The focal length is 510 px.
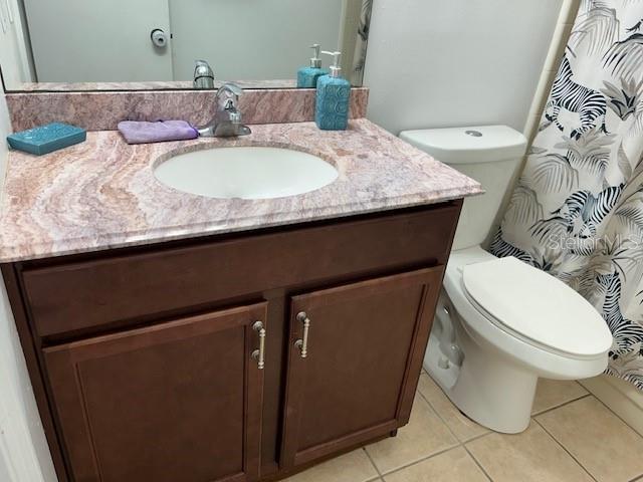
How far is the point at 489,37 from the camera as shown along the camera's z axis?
1.54m

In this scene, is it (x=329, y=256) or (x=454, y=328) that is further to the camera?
(x=454, y=328)

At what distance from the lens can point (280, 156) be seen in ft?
4.11

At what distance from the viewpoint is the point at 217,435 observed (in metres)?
1.13

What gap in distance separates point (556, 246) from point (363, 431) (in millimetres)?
893

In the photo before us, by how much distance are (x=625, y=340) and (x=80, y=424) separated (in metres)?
1.53

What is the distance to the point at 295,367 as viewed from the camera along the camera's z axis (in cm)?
113

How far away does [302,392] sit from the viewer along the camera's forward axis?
1.18m

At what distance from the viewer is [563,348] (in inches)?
51.8

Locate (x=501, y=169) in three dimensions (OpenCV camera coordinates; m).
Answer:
(0.57, -0.23, 1.59)

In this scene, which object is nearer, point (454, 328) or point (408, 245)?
point (408, 245)

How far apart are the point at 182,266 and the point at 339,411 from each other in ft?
2.10

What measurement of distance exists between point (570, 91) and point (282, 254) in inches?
44.7

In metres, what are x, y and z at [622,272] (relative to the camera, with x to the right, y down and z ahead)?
(0.93, 0.10, 1.56)

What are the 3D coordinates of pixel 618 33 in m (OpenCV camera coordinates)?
(0.83, -0.58, 1.42)

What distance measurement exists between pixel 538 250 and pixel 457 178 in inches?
31.3

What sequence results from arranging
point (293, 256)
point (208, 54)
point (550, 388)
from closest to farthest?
point (293, 256), point (208, 54), point (550, 388)

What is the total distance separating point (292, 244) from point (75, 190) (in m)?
0.40

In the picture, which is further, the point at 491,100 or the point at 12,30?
the point at 491,100

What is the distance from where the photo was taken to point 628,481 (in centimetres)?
151

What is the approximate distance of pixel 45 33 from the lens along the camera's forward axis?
1100mm

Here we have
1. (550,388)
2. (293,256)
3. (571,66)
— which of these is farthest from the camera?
(550,388)

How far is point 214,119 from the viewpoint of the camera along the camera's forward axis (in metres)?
1.24
